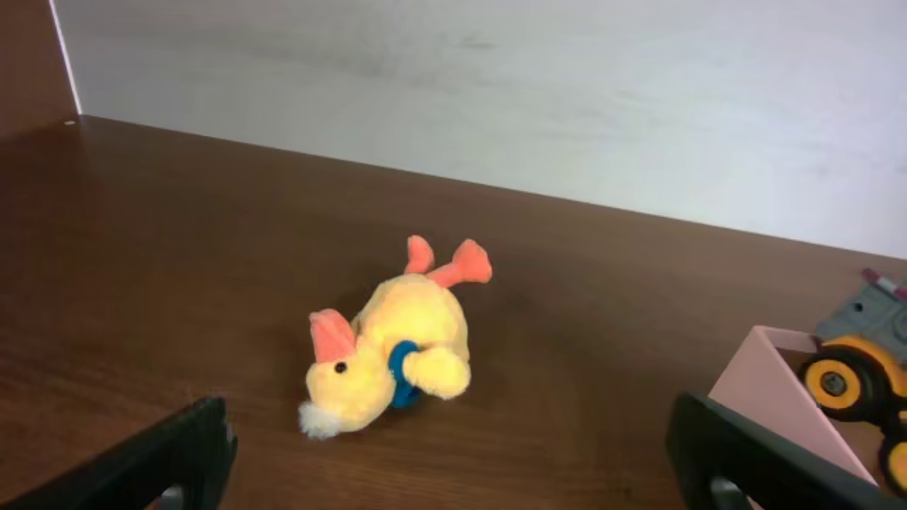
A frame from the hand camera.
**Question:** Looking from the camera, where would a wedge on the grey-and-yellow toy truck stop it from drifting sideways into the yellow plush duck, left or right?
**Answer:** left

**Question:** Using pixel coordinates with the origin at the top-left corner, does the grey-and-yellow toy truck have a smaller x value than the yellow plush duck?
**Answer:** no

